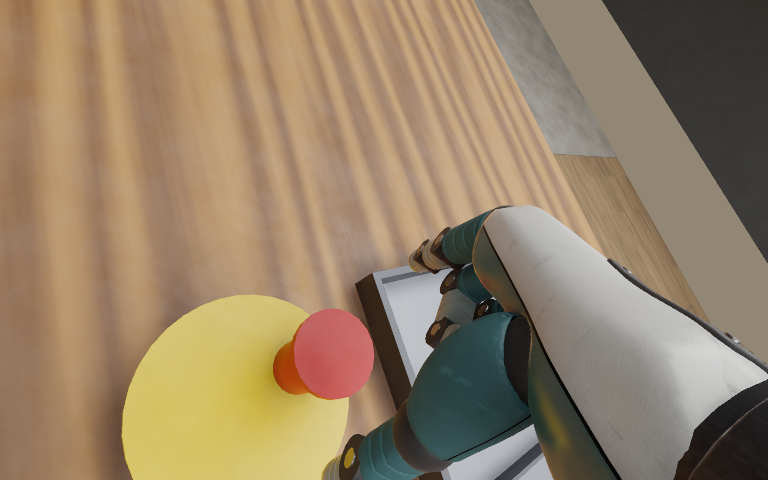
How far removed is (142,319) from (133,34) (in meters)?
0.279

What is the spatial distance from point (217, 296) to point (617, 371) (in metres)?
0.301

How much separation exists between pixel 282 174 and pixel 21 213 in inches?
7.96

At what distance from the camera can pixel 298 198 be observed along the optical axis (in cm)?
39.2

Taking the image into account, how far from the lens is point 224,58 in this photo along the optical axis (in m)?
0.413

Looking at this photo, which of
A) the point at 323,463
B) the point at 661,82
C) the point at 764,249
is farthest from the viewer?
the point at 661,82

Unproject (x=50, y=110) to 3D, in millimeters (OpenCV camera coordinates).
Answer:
(-263, -102, 298)

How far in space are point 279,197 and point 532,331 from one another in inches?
12.98

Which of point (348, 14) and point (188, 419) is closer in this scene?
point (188, 419)

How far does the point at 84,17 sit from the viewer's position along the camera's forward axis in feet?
1.131

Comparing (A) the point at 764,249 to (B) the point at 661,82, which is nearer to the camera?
(A) the point at 764,249

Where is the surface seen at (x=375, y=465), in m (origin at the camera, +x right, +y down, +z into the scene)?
(-0.003, 0.074, 0.124)

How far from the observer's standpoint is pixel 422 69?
63.2 cm

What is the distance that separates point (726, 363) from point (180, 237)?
13.26 inches

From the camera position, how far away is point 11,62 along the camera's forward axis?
29.7cm

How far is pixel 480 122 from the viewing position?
2.188 feet

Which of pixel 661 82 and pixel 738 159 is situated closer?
pixel 738 159

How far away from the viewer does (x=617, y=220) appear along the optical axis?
2.992 m

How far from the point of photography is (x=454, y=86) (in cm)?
66.8

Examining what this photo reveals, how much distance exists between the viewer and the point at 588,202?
2832 mm

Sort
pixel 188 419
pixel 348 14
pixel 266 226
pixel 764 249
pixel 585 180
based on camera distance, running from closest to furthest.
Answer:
pixel 188 419 → pixel 266 226 → pixel 348 14 → pixel 585 180 → pixel 764 249

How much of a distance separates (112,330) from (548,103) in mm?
3526

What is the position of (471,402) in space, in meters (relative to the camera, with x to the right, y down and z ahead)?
(0.022, 0.041, 0.095)
